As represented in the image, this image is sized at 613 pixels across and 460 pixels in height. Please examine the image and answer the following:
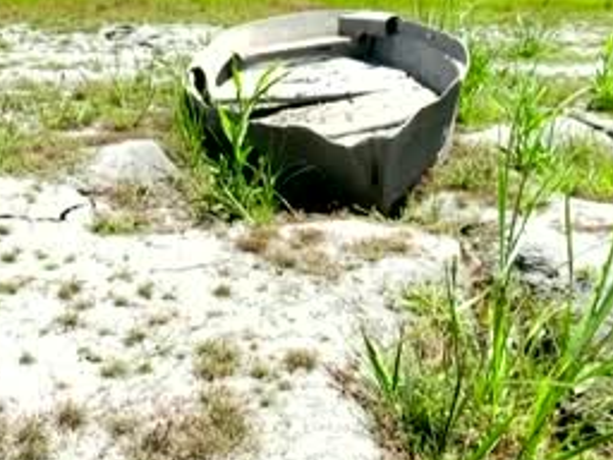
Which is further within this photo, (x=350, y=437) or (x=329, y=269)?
(x=329, y=269)

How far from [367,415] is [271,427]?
26 cm

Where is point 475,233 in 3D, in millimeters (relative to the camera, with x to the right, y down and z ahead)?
(640, 9, 3579)

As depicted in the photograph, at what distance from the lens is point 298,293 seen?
10.1 feet

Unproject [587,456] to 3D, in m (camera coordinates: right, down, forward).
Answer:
(0.70, 0.56, 2.39)

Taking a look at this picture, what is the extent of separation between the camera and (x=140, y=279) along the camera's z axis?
10.4 ft

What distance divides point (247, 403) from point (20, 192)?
192 cm

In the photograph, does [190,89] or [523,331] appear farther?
[190,89]

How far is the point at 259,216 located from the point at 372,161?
0.50 m

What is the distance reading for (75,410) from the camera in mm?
2342

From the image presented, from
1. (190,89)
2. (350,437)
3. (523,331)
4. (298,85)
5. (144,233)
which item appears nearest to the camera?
(350,437)

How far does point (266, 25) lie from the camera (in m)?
6.56

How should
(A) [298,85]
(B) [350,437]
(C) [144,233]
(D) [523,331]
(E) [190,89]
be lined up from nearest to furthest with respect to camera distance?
(B) [350,437] < (D) [523,331] < (C) [144,233] < (E) [190,89] < (A) [298,85]

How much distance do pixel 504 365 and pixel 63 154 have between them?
2786mm

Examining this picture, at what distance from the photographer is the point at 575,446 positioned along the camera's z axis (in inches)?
89.7

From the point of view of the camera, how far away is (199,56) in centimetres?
556

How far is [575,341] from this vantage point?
2262mm

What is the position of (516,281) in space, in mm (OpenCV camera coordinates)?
(683, 164, 3093)

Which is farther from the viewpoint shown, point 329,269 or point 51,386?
point 329,269

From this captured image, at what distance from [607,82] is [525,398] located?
3.52 metres

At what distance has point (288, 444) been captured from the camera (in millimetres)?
2275

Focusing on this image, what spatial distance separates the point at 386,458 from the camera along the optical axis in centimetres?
226

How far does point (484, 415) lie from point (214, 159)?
7.62ft
